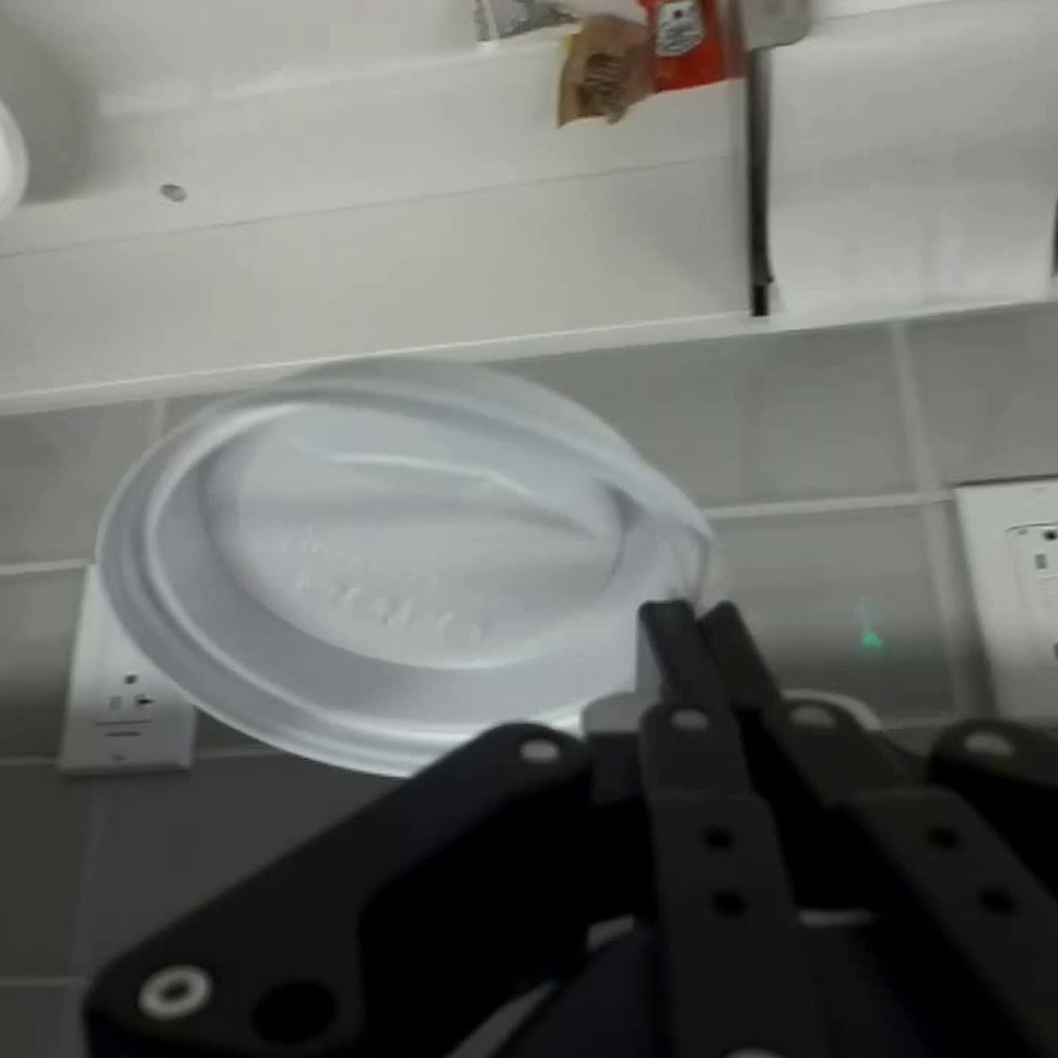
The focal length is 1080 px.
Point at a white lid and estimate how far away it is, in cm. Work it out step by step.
Pixel: (404, 542)
Edge pixels: (94, 553), (721, 585)
Size in pixels = √((721 - 94)² + (585 - 553)²) = 628 px
Real size ≈ 10.4 cm
Depth = focal length × real size / size in pixels = 1080 × 10.4 / 628 = 17.9 cm
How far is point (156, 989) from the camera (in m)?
0.086
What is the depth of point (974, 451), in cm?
50.3
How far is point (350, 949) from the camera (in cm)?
9.2
